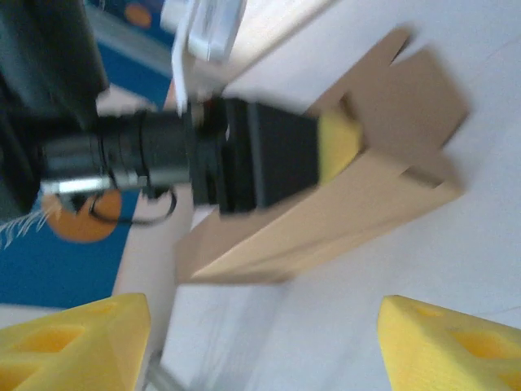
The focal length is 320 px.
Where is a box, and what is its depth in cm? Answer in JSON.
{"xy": [355, 208], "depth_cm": 27.6}
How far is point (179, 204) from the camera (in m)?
0.830
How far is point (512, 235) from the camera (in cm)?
25.6
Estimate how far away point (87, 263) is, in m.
0.699
